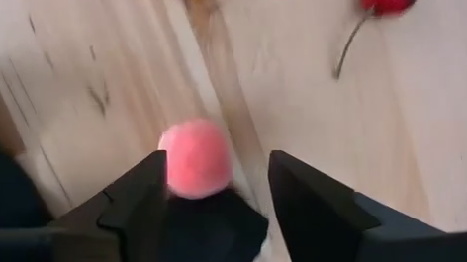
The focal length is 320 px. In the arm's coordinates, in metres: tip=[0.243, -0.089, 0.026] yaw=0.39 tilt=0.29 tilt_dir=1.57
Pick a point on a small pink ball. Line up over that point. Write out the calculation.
Small pink ball: pixel (195, 158)
Where the gripper would land: (210, 149)
Gap right in the image ≈ -0.007 m
Gap up in the image ≈ -0.003 m
Image right, in the arm's axes = (cos(yaw), sin(yaw)) = (cos(0.39), sin(0.39)) = (0.925, 0.380)
Image up, in the arm's axes = (-sin(yaw), cos(yaw)) = (-0.380, 0.925)
Move = gap right * image right + gap up * image up = -0.007 * (0.925, 0.380) + (-0.003) * (-0.380, 0.925) = (-0.005, -0.005) m
Goal = tip + move = (0.243, -0.089) + (-0.005, -0.005) = (0.238, -0.094) m
Distance to move = sqrt((-0.005)^2 + (-0.005)^2) = 0.007 m
Lined up already (within 0.02 m)? 0.007 < 0.02, so yes
